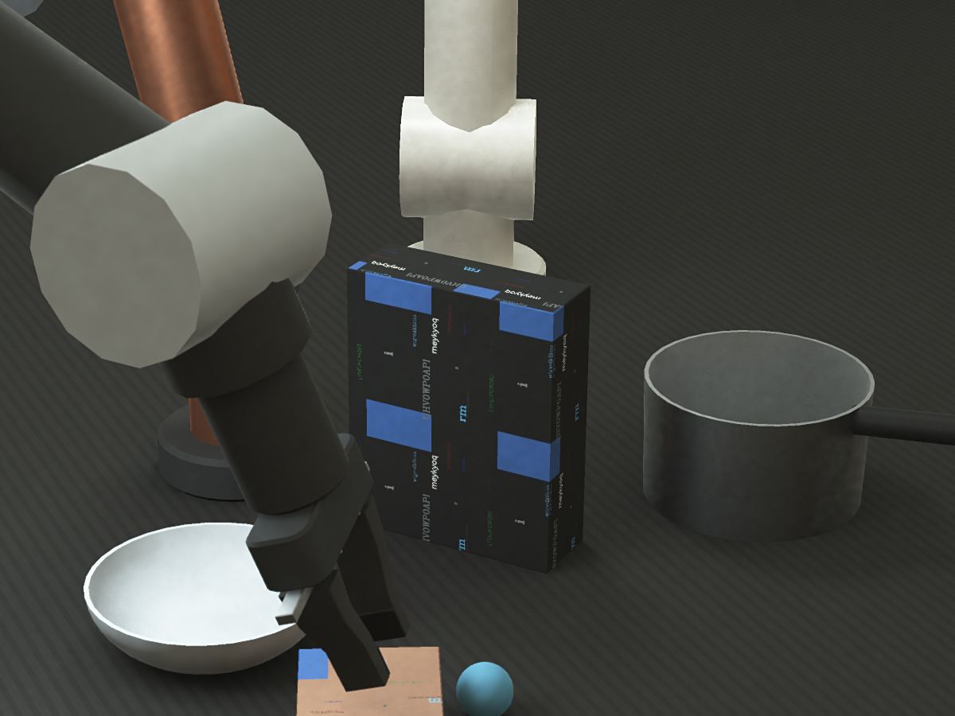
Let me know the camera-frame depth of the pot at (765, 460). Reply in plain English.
The distance between the camera and the pot at (765, 460) comes out to 5.5 ft.
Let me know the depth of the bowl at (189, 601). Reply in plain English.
The distance between the camera and the bowl at (189, 601) comes out to 5.2 ft.
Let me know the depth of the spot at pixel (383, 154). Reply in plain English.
The distance between the camera and the spot at pixel (383, 154) comes out to 8.1 ft.
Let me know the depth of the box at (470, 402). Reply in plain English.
The distance between the camera and the box at (470, 402) comes out to 5.3 ft.
